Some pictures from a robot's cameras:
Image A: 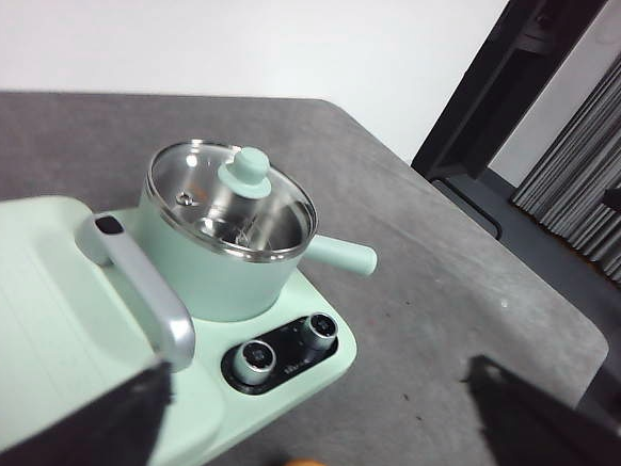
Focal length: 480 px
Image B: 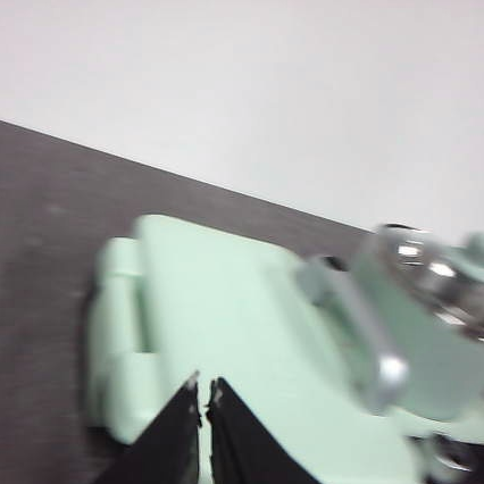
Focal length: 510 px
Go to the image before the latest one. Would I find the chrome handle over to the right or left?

Left.

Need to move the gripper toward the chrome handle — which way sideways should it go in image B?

Right.

